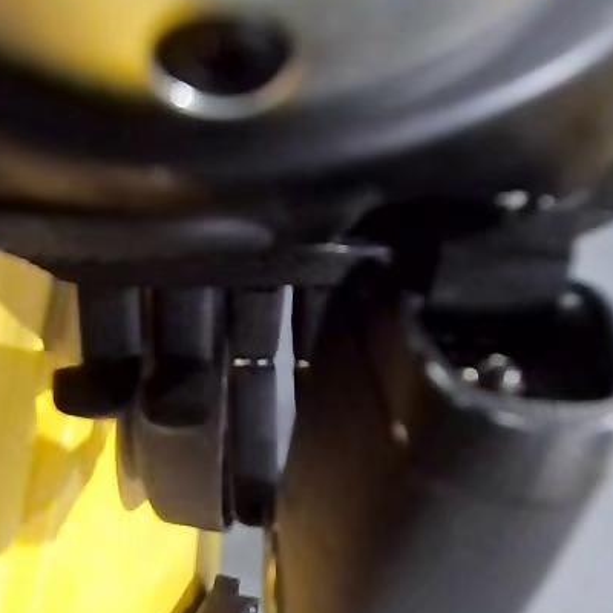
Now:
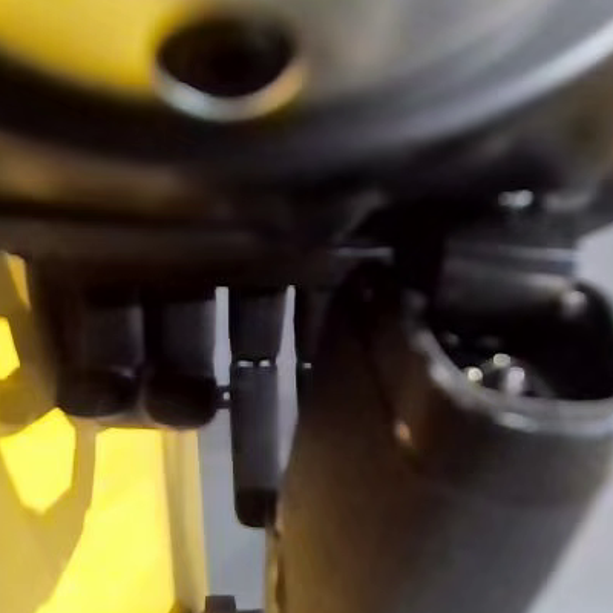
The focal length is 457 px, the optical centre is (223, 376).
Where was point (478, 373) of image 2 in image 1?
on the gripper
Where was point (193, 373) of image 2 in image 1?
moved
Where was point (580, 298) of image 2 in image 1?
on the gripper
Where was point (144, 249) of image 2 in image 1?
on the gripper
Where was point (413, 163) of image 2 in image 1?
on the gripper
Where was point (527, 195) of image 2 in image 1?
on the gripper
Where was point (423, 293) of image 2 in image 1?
on the gripper
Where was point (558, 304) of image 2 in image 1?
on the gripper
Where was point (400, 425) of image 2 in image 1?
on the gripper
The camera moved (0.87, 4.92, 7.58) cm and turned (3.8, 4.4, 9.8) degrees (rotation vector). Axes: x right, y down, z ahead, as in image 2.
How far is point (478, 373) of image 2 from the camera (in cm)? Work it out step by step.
Same point in image 1: it moves with the camera, so can't triangulate
Estimated depth ≈ 4.9 cm
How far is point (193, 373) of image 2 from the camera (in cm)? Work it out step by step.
Same point in image 1: it moved, so can't triangulate
Estimated depth ≈ 11.9 cm
